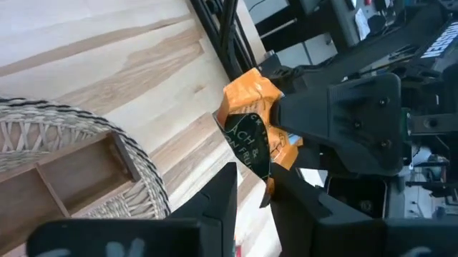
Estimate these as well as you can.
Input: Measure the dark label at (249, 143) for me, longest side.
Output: 3.0 cm
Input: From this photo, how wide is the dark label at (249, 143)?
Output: 1.6 cm
